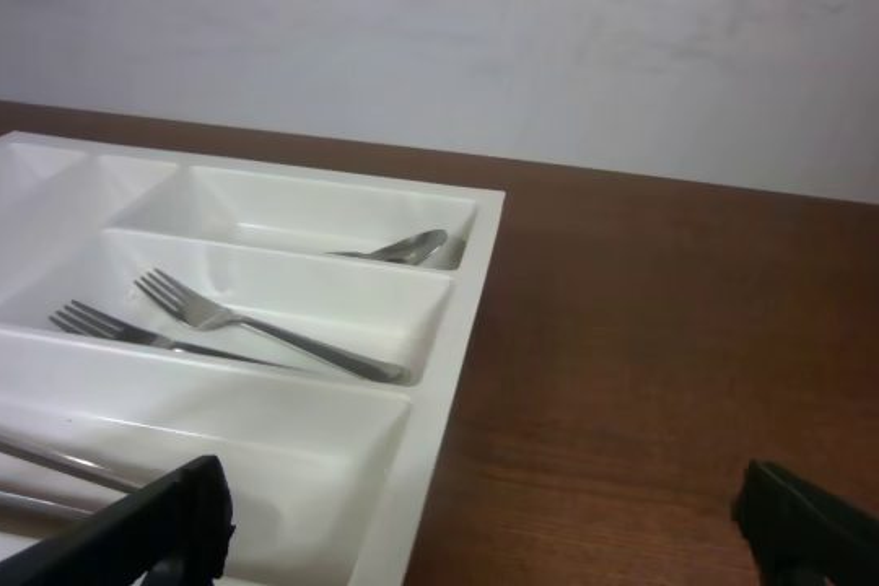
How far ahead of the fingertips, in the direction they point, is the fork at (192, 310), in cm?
Roughly 25.9 cm.
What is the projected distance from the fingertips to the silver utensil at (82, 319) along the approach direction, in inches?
Approximately 8.9 in.
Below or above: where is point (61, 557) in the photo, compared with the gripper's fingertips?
Point (61, 557) appears below the gripper's fingertips in the photo.
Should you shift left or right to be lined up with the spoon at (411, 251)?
Easy: left.
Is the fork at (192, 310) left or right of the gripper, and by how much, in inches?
Probably 8.2 in left.
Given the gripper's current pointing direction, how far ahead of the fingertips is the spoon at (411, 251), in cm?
31.8 cm forward.
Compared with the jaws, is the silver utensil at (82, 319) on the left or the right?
My answer: left.
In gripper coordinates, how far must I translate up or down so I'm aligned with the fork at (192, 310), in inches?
Shift 3.8 in down.
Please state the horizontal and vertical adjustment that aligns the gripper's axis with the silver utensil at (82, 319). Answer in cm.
You'd move 26.1 cm left and 8.6 cm down.
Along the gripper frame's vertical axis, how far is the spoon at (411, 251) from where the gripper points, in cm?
Shift 7.3 cm down.
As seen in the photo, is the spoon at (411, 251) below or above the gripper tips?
In the photo, the spoon at (411, 251) is above the gripper tips.
